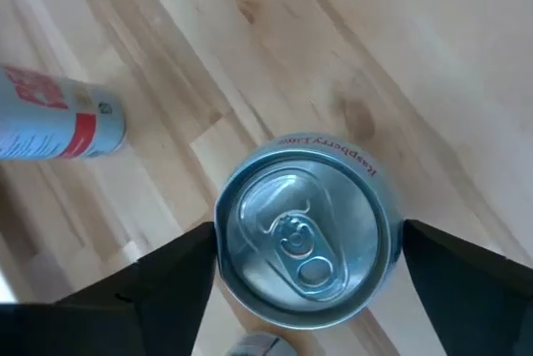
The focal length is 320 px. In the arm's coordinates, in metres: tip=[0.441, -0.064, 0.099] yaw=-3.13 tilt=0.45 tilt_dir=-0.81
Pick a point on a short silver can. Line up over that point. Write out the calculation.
Short silver can: pixel (307, 241)
Going straight down, the gripper lands at: (314, 236)
Gap right in the image ≈ 0.002 m
Gap up in the image ≈ 0.002 m
Image right, in the arm's axes = (cos(yaw), sin(yaw)) = (cos(-3.13), sin(-3.13)) = (-1.000, -0.012)
Image up, in the arm's axes = (-sin(yaw), cos(yaw)) = (0.012, -1.000)
Move = gap right × image right + gap up × image up = 0.002 × (-1.000, -0.012) + 0.002 × (0.012, -1.000) = (-0.002, -0.002) m
New position = tip + move = (0.441, -0.064) + (-0.002, -0.002) = (0.439, -0.066) m
Length of the move = √((-0.002)² + (-0.002)²) = 0.003 m
Lined up already (within 0.02 m)? 0.003 < 0.02, so yes
